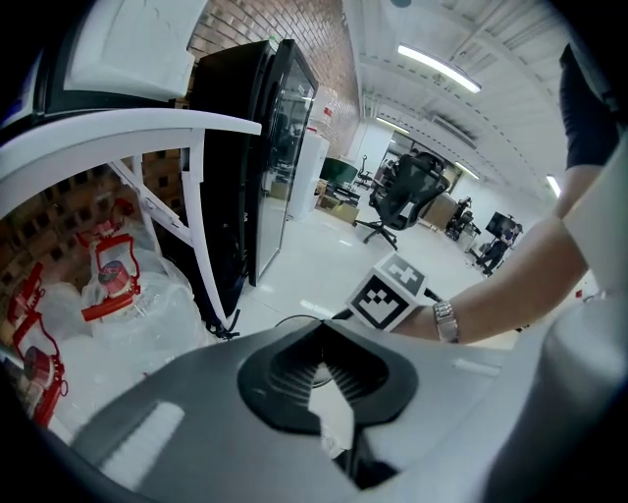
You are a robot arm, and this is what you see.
Could you figure out which of the spot at (386, 131) and the spot at (276, 276) is farther away? spot at (386, 131)
Okay, the spot at (374, 225) versus the spot at (356, 273): which one's closer to the camera? spot at (356, 273)
From the camera's point of view, which is nearer: the spot at (400, 132) or the spot at (360, 247)? spot at (360, 247)
Say the depth of the spot at (366, 281). Answer in cm. Roughly is fine. Digits only. 17
How far is the spot at (374, 225) from the spot at (400, 132) in cm? Roughly is fine. Digits only. 474
